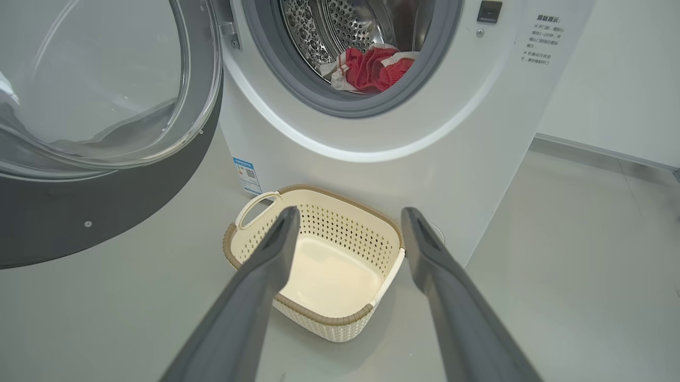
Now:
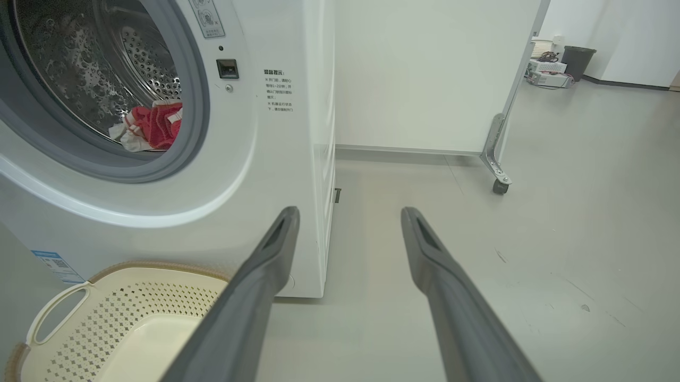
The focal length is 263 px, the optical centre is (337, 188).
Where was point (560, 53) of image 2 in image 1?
out of view
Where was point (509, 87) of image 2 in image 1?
out of view
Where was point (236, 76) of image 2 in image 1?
[493, 21]
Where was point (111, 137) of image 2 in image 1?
[321, 73]
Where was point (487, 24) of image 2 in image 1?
out of view
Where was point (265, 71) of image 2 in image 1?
[539, 16]
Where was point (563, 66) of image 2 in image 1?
out of view
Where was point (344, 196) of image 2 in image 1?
hidden
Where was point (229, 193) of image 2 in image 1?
[427, 142]
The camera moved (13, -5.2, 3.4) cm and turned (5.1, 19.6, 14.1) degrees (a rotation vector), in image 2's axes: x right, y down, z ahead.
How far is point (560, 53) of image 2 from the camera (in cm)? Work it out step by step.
Same point in image 1: out of view, so can't triangulate
Estimated depth ≈ 231.1 cm
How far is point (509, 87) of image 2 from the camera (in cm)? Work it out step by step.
Same point in image 1: out of view, so can't triangulate
Estimated depth ≈ 81.0 cm
